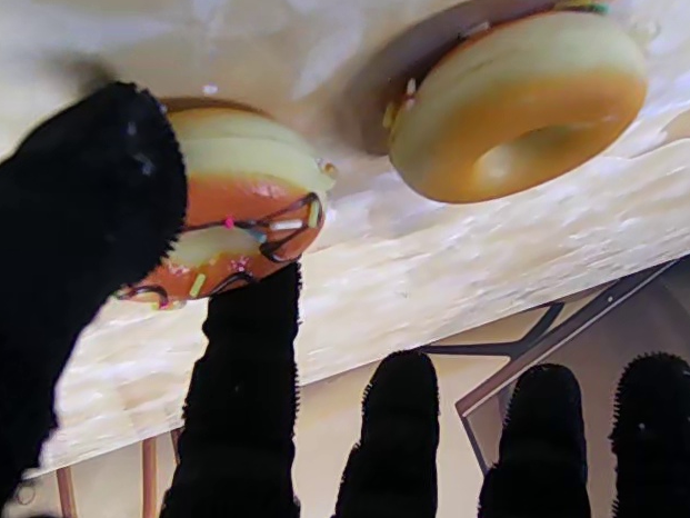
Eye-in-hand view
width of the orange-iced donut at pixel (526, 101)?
Around 4.9 centimeters
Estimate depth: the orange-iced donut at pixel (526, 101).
Around 10.7 centimeters
